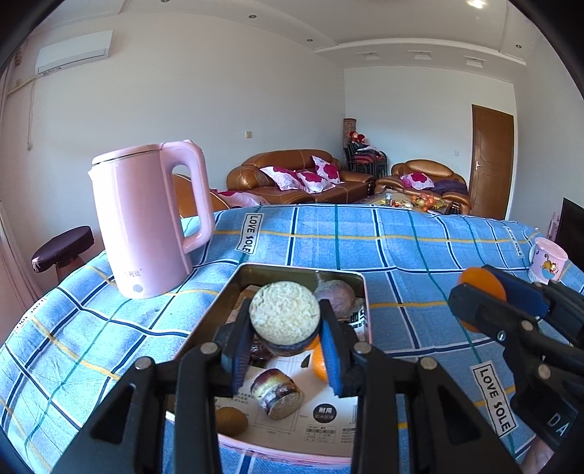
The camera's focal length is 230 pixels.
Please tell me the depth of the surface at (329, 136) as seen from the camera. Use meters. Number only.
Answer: 3.66
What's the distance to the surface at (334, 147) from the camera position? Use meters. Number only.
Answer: 3.85
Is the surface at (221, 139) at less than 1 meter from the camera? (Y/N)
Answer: N.
